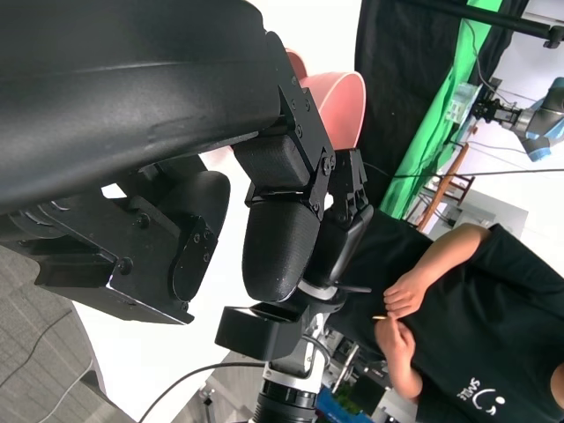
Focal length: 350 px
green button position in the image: no green button in view
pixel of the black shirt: (458,299)
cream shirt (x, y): not in this picture
